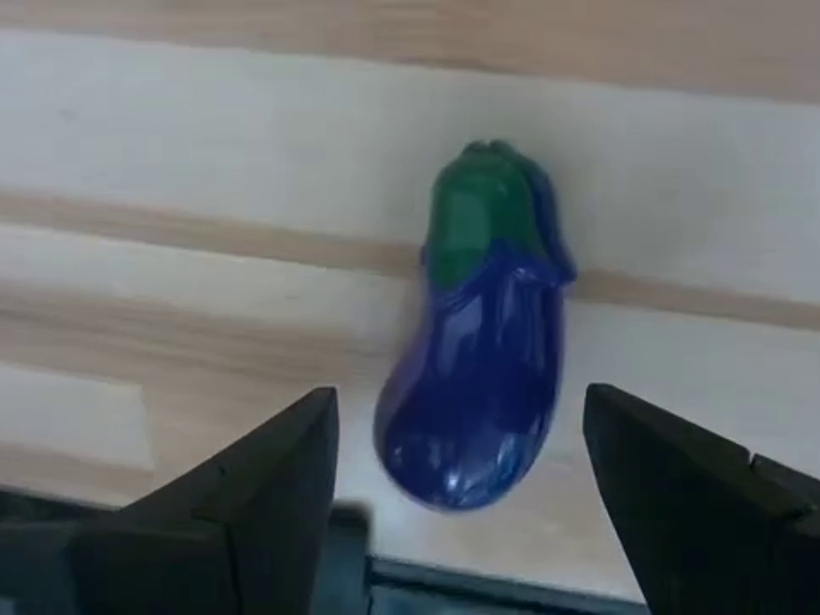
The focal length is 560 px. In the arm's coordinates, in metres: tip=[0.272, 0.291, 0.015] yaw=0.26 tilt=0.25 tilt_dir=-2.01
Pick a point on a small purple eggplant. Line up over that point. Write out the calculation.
Small purple eggplant: at (480, 369)
Spot straight below the gripper: (464, 405)
Error right in the picture ≈ 0.002 m
Error up in the picture ≈ 0.012 m
Picture right, in the arm's axes = (cos(yaw), sin(yaw)) = (cos(0.26), sin(0.26)) = (0.966, 0.257)
Picture up, in the arm's axes = (-sin(yaw), cos(yaw)) = (-0.257, 0.966)
Move = error right × picture right + error up × picture up = 0.002 × (0.966, 0.257) + 0.012 × (-0.257, 0.966) = (-0.001, 0.012) m
Target = tip + move = (0.272, 0.291) + (-0.001, 0.012) = (0.271, 0.303) m
Length of the move = √((-0.001)² + 0.012²) = 0.012 m
Lined up before the move (within 0.02 m)? 0.012 < 0.02, so yes
